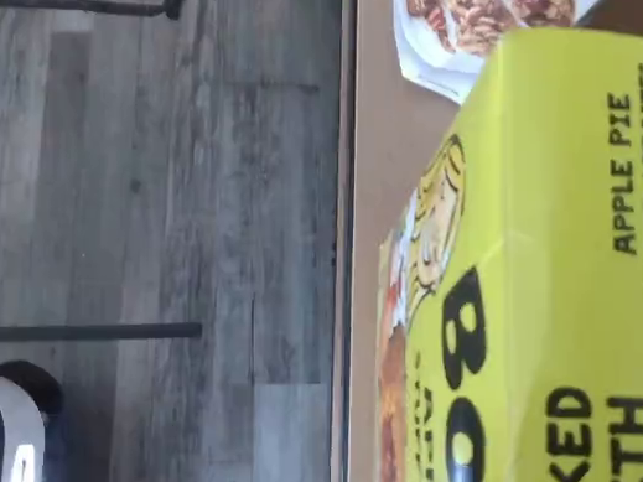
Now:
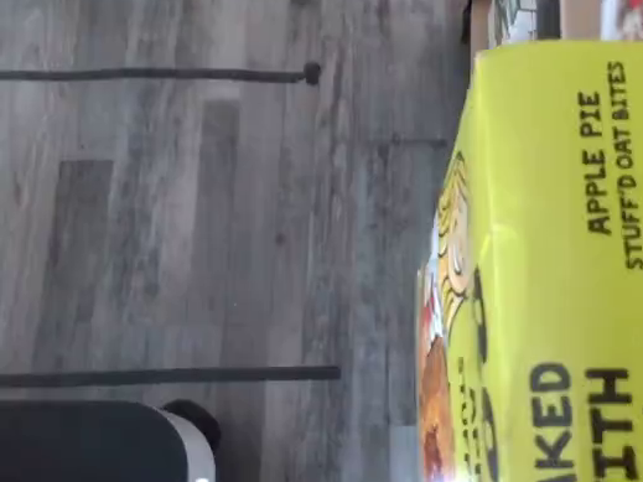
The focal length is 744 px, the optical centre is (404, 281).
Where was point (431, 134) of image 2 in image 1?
[302, 77]
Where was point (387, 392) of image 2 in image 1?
[252, 349]
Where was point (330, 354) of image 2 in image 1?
[190, 311]
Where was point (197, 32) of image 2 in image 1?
out of view
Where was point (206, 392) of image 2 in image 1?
[50, 351]
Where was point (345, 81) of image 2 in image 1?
[209, 16]
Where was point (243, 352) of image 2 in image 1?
[93, 308]
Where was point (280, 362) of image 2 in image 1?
[135, 319]
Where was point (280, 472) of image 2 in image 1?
[134, 435]
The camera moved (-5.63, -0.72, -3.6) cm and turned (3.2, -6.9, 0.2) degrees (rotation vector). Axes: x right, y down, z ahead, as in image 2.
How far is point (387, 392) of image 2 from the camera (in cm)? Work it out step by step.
Same point in image 1: (252, 349)
Lens distortion: small
Corrected for the turn = (252, 349) rotated by (-3.2, 6.9, -0.2) degrees = (343, 390)
Shift in x = 343 - 387 = -44 px
Pixels from centre = 343 - 404 = -61 px
Depth = (focal length * move right - pixels from centre * move ahead) / shift = (744 * (-5.63) - (-61) * (-3.6)) / (-44) = (-4188.72 - 219.6) / (-44) = -4408.32 / (-44) = 100.2 cm
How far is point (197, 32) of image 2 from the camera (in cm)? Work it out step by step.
Same point in image 1: out of view, so can't triangulate
Depth by eye ~ 118.9 cm
